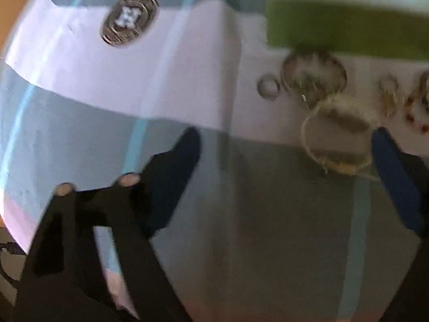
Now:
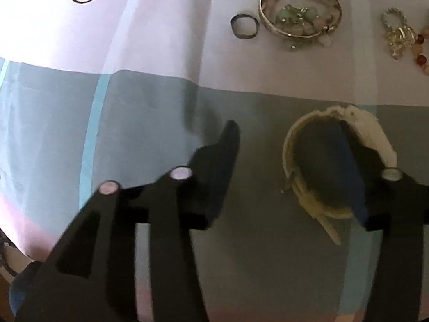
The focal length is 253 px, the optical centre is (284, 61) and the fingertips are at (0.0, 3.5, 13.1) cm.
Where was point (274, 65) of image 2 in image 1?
[291, 121]
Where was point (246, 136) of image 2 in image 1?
[269, 177]
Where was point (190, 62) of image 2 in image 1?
[223, 116]
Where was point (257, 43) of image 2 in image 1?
[278, 102]
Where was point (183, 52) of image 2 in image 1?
[216, 107]
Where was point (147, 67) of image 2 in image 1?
[184, 117]
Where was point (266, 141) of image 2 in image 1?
[285, 182]
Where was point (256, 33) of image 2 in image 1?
[278, 94]
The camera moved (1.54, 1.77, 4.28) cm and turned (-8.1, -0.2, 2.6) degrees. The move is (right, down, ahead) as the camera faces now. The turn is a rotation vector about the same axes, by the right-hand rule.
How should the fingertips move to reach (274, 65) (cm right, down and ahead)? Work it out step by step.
In image 1: (291, 121)
Lens distortion: small
Without the rotation = (291, 121) rotated by (8.1, 0.2, -2.6) degrees = (294, 84)
Disparity in x = 294 - 274 = 20 px
Pixels from centre = 294 - 284 = 10 px
Depth = (focal length * move right - pixels from centre * move ahead) / disparity = (253 * 1.54 - 10 * 4.28) / 20 = (389.62 - 42.8) / 20 = 346.82 / 20 = 17.3 cm
Right of the camera = (x - centre x) * depth / focal length = (274 - 284) * 17.3 / 253 = -0.7 cm
Down from the camera = (y - centre y) * depth / focal length = (65 - 61) * 17.3 / 253 = 0.3 cm
Offset = (right, down, depth) - fingertips = (-0.7, 0.3, 17.3) - (0.0, 3.5, 13.1) = (-0.7, -3.2, 4.2) cm
Between the fingers? no
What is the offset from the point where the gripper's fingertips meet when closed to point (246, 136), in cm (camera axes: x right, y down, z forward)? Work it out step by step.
In image 1: (269, 177)
Lens distortion: noticeable, but triangulation still works here
Without the rotation = (269, 177) rotated by (8.1, 0.2, -2.6) degrees = (275, 137)
Disparity in x = 275 - 246 = 29 px
Pixels from centre = 275 - 284 = -9 px
Depth = (focal length * move right - pixels from centre * move ahead) / disparity = (253 * 1.54 - (-9) * 4.28) / 29 = (389.62 - (-38.52)) / 29 = 428.14 / 29 = 14.8 cm
Right of the camera = (x - centre x) * depth / focal length = (246 - 284) * 14.8 / 253 = -2.2 cm
Down from the camera = (y - centre y) * depth / focal length = (136 - 61) * 14.8 / 253 = 4.4 cm
Offset = (right, down, depth) - fingertips = (-2.2, 4.4, 14.8) - (0.0, 3.5, 13.1) = (-2.2, 0.9, 1.7) cm
Between the fingers? maybe
